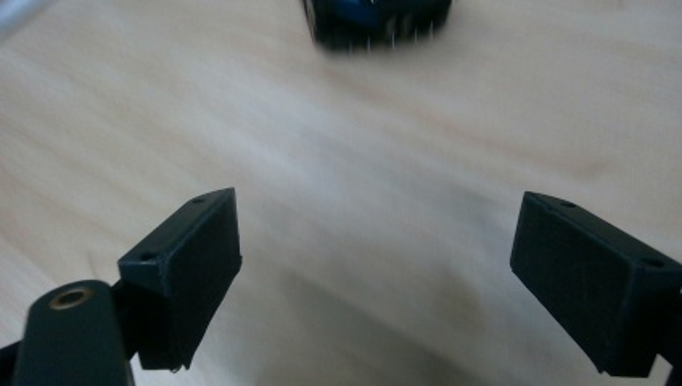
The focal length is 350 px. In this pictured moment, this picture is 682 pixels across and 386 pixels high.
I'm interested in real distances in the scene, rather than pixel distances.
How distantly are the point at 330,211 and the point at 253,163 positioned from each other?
0.04 m

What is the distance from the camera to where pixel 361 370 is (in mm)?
112

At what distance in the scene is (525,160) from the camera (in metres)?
0.14

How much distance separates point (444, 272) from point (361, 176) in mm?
49

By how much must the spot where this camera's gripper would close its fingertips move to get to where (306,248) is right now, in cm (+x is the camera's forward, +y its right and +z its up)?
(1.8, -2.2, -1.4)

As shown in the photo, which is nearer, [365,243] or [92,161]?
[365,243]

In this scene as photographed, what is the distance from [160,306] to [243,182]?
0.282 feet

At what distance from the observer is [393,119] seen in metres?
0.15

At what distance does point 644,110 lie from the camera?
0.496 feet

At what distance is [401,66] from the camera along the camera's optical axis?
0.554 ft

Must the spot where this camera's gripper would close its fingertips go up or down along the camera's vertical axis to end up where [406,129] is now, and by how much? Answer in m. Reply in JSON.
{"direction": "up", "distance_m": 0.034}

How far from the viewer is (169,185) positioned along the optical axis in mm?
145

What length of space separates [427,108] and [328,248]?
7.7 cm

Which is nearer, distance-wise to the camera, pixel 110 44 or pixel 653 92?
pixel 653 92

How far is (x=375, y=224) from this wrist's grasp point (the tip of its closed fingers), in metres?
0.02

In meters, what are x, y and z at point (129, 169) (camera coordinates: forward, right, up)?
(0.149, -0.091, 0.010)

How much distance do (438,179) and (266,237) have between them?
7.2 centimetres

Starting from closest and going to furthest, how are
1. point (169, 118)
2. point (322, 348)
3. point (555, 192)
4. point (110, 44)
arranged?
1. point (322, 348)
2. point (555, 192)
3. point (169, 118)
4. point (110, 44)

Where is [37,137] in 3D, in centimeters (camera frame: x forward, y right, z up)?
(16.0, -13.9, 2.5)

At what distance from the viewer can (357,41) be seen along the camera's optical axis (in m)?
0.18

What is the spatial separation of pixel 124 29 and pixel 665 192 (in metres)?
0.27

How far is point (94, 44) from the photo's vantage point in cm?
18.6

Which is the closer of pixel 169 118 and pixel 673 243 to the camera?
pixel 673 243

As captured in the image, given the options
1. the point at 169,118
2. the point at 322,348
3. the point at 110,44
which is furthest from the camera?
the point at 110,44

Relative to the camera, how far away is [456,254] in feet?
0.42

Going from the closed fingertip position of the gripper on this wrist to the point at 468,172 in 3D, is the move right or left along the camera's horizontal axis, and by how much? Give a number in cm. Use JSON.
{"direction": "right", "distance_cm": 4.3}

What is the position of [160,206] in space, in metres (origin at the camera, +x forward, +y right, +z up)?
(0.141, -0.073, -0.006)
